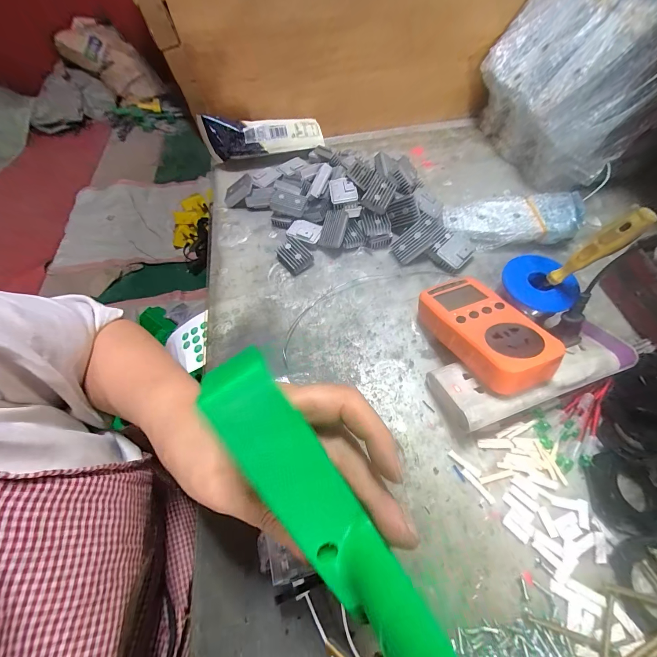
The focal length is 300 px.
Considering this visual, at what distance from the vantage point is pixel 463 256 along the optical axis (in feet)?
1.186

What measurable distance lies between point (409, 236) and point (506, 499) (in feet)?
0.942

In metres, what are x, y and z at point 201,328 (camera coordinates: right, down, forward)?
(-0.148, 0.000, 0.347)

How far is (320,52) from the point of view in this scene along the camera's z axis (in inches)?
16.70

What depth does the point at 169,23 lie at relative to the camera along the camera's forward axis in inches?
52.74

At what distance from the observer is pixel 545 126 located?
15.14 inches

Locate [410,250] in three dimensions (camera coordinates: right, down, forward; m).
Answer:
(0.103, -0.097, 0.371)

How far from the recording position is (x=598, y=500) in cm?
24.1

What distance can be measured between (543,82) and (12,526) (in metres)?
0.662

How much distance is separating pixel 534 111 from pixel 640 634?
535 mm

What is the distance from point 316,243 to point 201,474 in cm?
30.8

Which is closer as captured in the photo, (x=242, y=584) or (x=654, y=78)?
(x=242, y=584)

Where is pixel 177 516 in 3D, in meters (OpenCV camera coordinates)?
(-0.161, 0.200, 0.318)

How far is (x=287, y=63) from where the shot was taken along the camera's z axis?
0.437 m

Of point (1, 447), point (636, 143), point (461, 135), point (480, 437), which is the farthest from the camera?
point (461, 135)

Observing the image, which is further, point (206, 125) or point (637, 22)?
point (206, 125)

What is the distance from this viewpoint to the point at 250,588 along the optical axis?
0.732ft

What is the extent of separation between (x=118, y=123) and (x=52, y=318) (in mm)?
2605

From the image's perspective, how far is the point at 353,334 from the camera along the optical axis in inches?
13.03

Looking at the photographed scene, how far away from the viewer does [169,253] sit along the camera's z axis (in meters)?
1.445

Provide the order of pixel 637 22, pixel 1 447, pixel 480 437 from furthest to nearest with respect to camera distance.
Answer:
pixel 637 22, pixel 480 437, pixel 1 447

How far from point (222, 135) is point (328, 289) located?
31.2 centimetres

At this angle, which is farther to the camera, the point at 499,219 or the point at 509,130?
the point at 509,130
